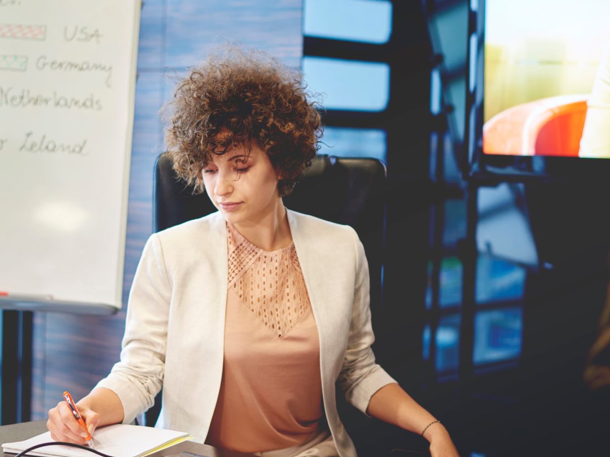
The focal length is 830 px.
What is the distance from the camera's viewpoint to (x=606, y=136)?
2.24m

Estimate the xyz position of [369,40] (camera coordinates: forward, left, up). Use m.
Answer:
(2.74, -0.21, 0.63)

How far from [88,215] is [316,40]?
0.95m

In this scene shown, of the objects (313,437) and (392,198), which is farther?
(392,198)

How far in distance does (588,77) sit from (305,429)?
1.26 meters

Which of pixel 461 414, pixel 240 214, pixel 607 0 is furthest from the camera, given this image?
pixel 461 414

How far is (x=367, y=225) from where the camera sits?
6.41ft

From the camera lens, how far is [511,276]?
103 inches

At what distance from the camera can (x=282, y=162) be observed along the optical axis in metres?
1.83

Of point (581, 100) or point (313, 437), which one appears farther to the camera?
point (581, 100)

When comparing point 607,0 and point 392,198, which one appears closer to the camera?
point 607,0

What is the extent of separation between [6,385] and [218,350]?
1941 mm

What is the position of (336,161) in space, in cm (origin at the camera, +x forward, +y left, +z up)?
(197, -8, 16)

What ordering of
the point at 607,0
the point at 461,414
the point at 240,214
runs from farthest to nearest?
the point at 461,414, the point at 607,0, the point at 240,214

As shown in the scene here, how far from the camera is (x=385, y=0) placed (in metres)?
2.73

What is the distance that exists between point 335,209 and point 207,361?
19.7 inches

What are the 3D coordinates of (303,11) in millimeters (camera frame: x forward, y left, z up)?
(2763, 4, 727)

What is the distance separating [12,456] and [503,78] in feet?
5.69

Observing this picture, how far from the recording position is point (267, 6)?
2.82 meters

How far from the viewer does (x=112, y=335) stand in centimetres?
307

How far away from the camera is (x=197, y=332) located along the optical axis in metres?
1.72

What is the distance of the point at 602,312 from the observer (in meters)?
2.44

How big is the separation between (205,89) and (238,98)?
0.08 m
